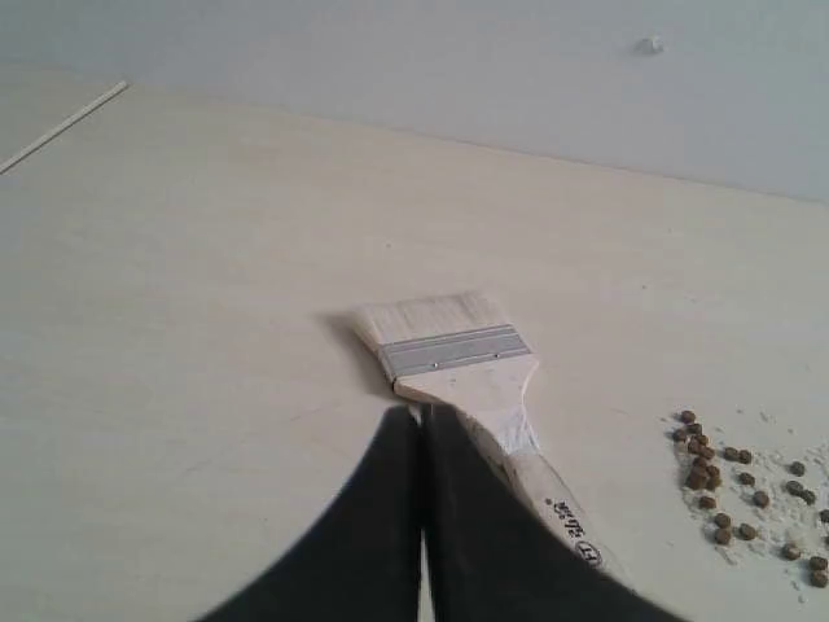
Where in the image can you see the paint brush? column 452, row 349
